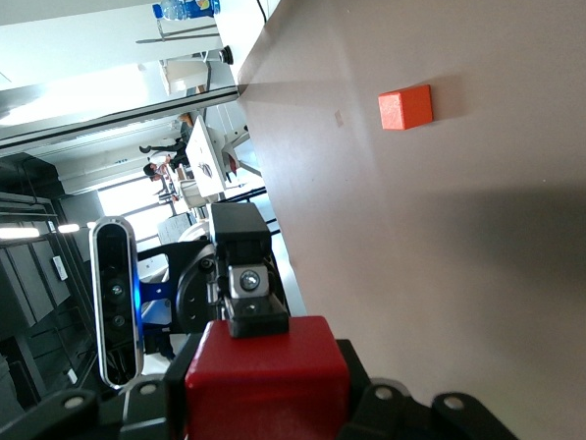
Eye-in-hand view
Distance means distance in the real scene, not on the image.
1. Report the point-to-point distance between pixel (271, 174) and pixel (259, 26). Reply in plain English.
Around 47.0cm.
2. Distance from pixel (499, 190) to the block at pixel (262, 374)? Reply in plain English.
Roughly 41.5cm in a straight line.
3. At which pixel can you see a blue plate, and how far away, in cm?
I can't see the blue plate here.
